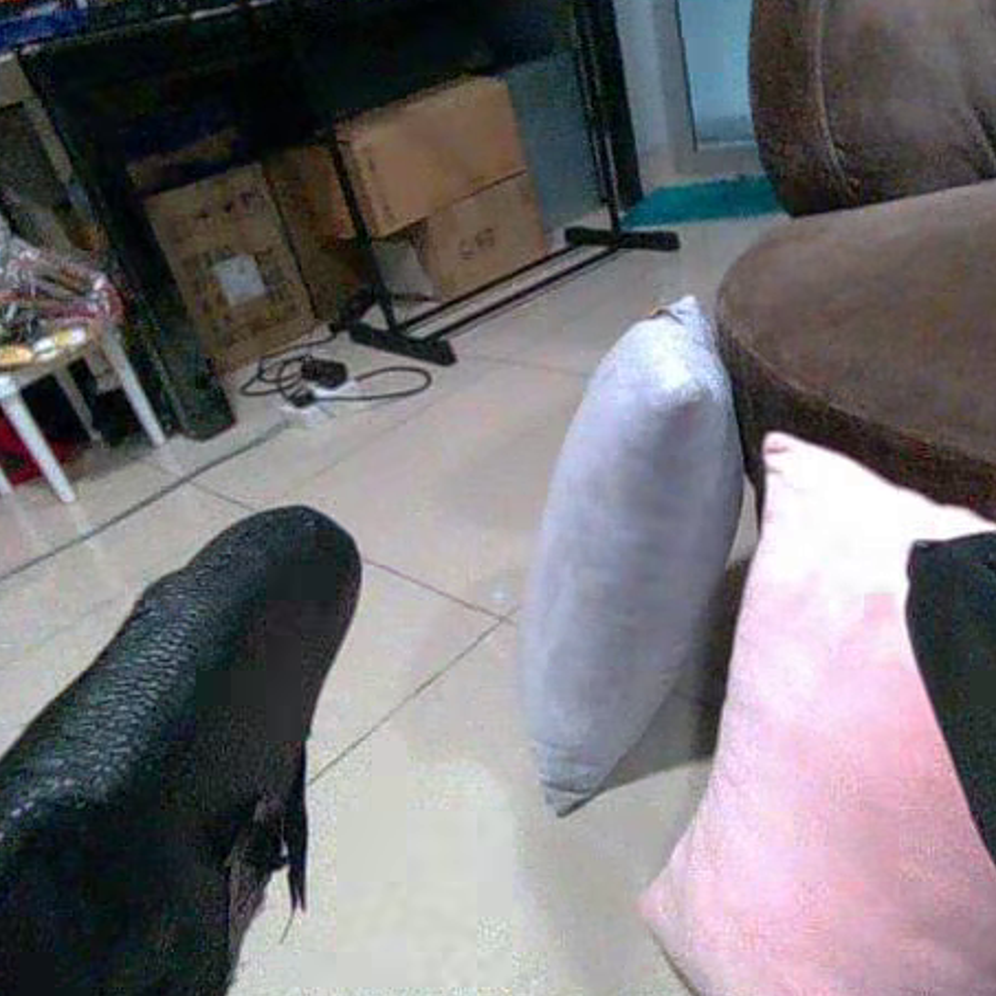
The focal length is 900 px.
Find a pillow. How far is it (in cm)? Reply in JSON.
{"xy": [647, 482], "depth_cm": 66.6}
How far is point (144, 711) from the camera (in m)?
0.063
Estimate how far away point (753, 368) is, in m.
0.664
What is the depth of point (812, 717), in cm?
50.7
